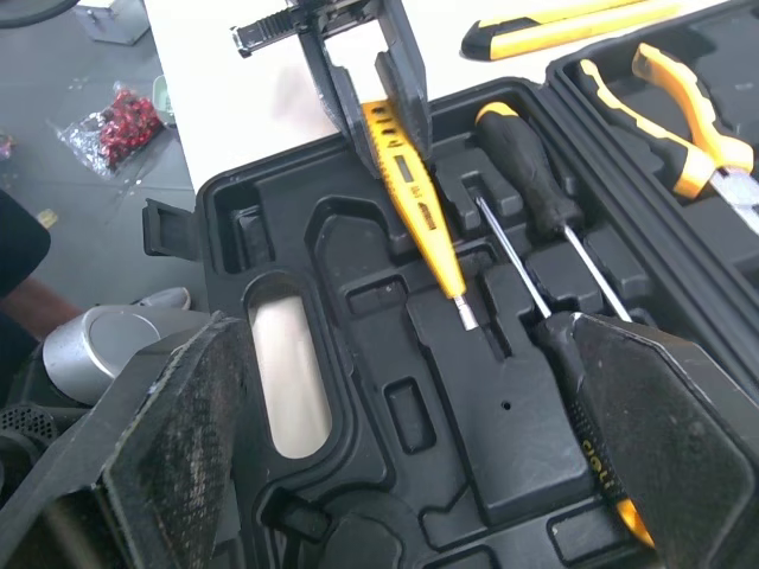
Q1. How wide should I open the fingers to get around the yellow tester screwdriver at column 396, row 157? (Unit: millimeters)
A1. Around 18 mm, I'd say.

